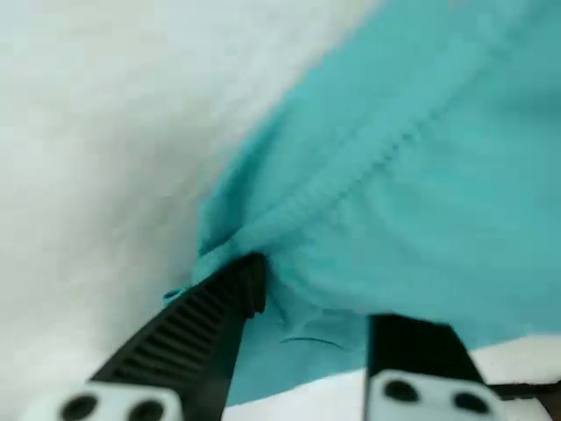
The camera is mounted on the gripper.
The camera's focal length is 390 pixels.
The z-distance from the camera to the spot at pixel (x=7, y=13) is 0.074 m.
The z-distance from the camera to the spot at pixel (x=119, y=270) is 0.119 m.
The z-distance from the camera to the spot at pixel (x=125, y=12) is 0.078 m.
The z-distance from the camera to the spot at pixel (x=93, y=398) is 0.073 m.
